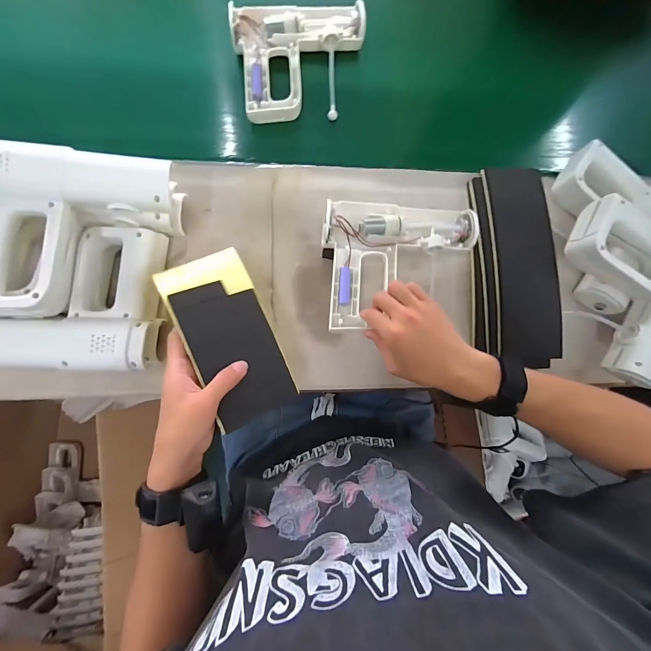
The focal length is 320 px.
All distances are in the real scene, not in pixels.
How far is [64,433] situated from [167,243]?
998mm

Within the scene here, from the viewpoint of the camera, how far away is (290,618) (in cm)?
21.6

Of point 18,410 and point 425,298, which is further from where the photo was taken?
point 18,410

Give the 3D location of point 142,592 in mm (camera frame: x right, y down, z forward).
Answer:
(-175, 256, 304)

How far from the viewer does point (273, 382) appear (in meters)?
0.450

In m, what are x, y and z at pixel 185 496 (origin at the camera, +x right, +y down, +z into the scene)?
(-0.130, 0.158, 0.294)

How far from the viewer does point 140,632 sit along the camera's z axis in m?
0.297

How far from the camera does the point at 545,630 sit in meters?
0.186

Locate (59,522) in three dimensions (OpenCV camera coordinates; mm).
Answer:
(-821, 607, 978)

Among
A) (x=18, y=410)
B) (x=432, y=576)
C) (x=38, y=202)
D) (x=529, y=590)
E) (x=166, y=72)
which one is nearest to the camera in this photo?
(x=529, y=590)

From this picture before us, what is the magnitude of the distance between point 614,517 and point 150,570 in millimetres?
433

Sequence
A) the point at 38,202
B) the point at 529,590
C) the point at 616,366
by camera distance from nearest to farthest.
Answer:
the point at 529,590
the point at 38,202
the point at 616,366

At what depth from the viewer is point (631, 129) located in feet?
3.557

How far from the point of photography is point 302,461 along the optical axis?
47.6cm

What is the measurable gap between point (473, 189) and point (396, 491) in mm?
451

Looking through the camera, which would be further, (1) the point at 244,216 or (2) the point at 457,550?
(1) the point at 244,216

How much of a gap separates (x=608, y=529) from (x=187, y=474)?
0.391m

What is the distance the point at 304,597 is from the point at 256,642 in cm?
4.1

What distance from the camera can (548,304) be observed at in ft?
1.529

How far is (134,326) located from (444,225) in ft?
1.415

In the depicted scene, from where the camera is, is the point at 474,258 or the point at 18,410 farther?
the point at 18,410

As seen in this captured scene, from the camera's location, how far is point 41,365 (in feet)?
1.238

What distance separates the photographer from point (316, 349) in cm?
45.6
